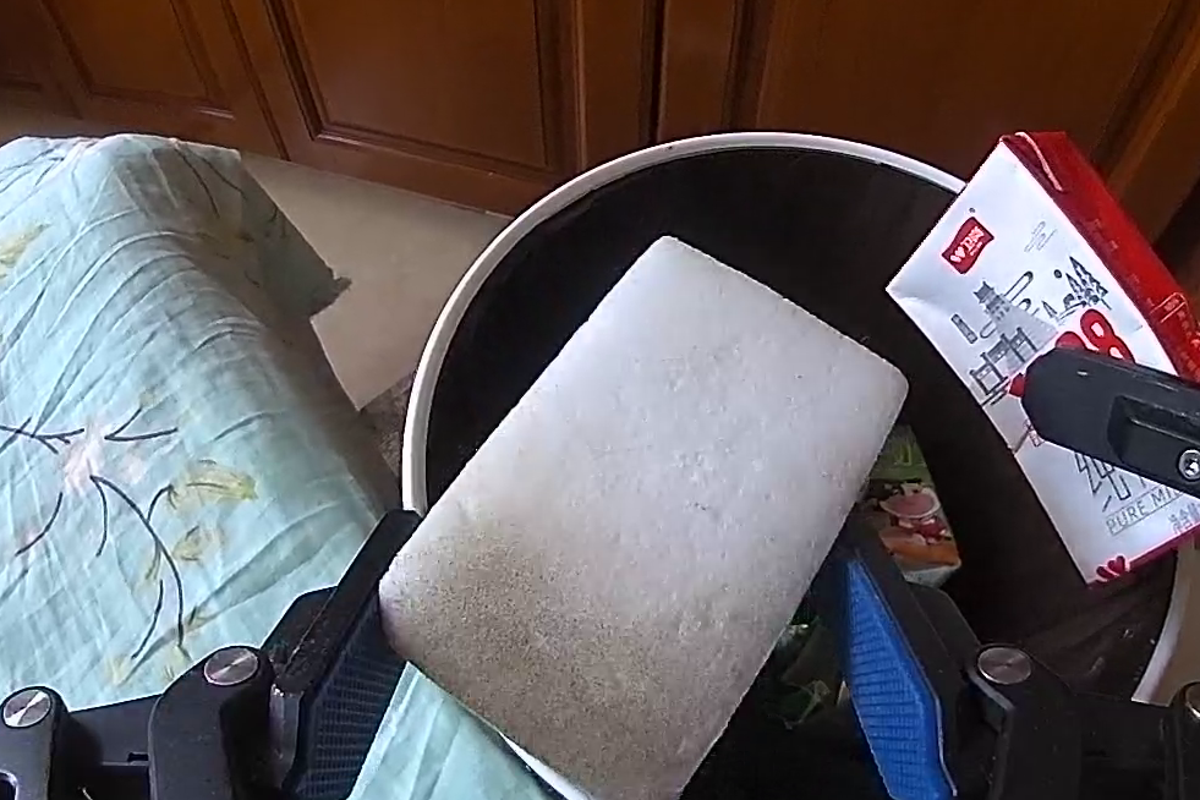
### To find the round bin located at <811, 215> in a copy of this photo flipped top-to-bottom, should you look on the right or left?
Right

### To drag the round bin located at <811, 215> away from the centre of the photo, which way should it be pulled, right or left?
Right

